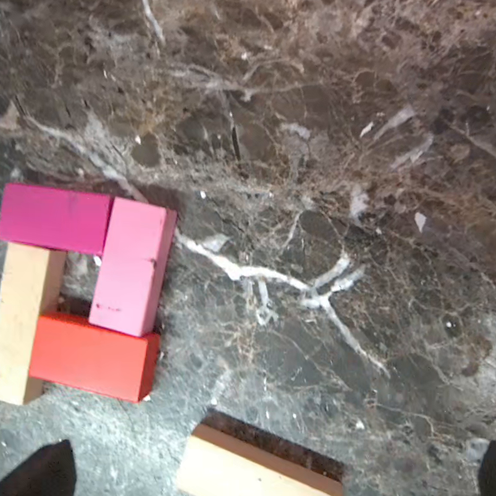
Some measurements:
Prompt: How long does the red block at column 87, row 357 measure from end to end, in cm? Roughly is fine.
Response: 6 cm

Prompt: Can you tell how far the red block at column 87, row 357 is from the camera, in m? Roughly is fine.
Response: 0.21 m

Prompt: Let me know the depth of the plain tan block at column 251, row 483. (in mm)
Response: 193 mm

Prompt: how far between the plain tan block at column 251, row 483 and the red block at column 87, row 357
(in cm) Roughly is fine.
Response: 10 cm

